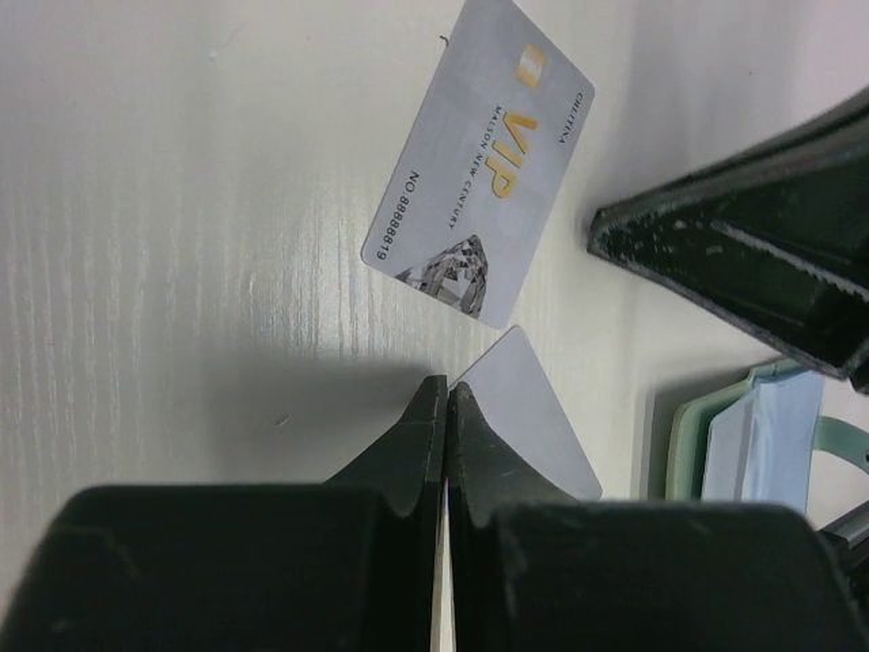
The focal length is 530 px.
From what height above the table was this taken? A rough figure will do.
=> The camera is at 124 mm.
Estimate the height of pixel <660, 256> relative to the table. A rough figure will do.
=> It's 24 mm up.
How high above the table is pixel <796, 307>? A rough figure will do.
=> Its height is 55 mm.
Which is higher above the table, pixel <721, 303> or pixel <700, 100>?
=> It's pixel <721, 303>.
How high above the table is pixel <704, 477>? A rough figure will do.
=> It's 18 mm up.
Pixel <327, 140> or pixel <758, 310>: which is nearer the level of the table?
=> It's pixel <327, 140>.
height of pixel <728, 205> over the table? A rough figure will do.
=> Its height is 42 mm.
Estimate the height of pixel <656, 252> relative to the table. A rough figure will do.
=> It's 23 mm up.
